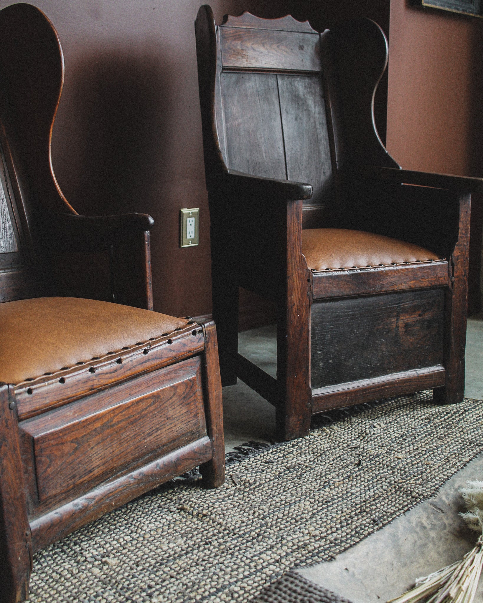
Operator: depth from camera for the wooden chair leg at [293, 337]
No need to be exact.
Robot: 238 cm from the camera.
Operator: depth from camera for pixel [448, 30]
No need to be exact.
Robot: 325 cm from the camera.
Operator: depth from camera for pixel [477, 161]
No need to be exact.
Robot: 351 cm from the camera.
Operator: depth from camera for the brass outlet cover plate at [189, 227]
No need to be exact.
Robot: 311 cm from the camera.
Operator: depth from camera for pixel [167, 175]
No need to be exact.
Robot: 302 cm from the camera.
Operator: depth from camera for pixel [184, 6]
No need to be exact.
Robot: 297 cm from the camera.
